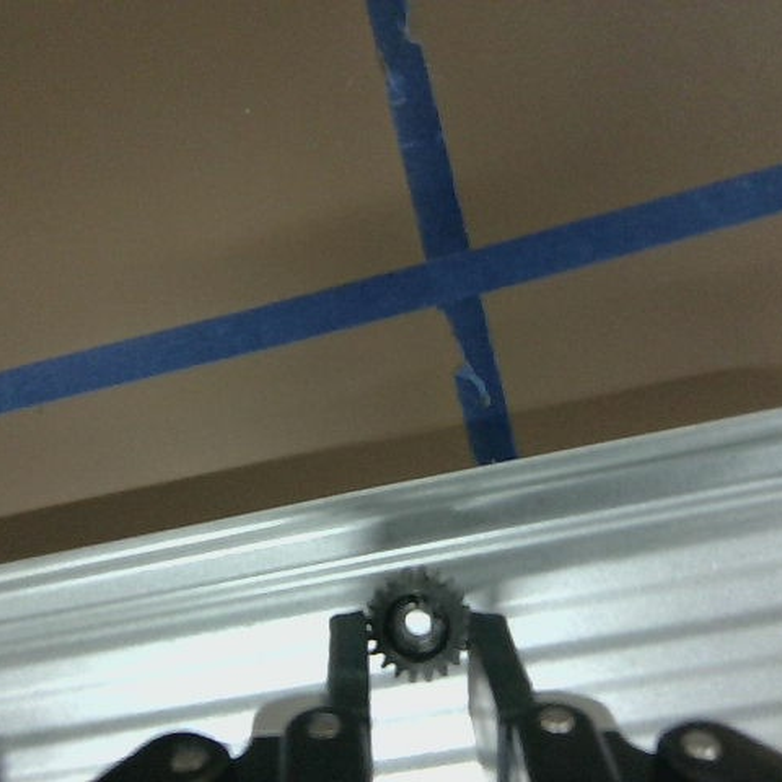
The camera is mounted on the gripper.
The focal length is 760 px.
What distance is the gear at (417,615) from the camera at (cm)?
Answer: Around 16.3 cm.
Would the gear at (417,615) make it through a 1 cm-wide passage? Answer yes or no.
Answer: No.
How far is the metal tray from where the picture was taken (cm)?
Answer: Around 16.5 cm.
